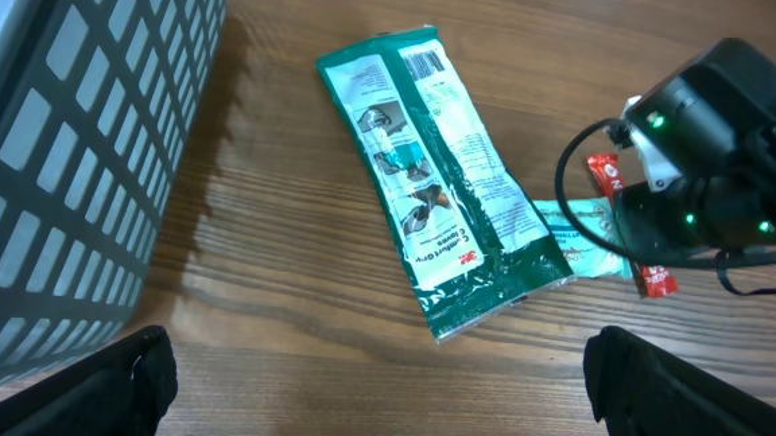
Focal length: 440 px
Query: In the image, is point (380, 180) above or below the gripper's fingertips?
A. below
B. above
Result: B
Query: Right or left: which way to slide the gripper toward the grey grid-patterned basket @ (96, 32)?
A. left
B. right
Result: A
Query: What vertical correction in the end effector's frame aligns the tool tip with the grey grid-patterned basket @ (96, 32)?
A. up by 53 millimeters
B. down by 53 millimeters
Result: A
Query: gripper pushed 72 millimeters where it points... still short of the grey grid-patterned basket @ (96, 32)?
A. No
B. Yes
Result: B
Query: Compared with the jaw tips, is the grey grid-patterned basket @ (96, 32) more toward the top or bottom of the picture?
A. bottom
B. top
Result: B
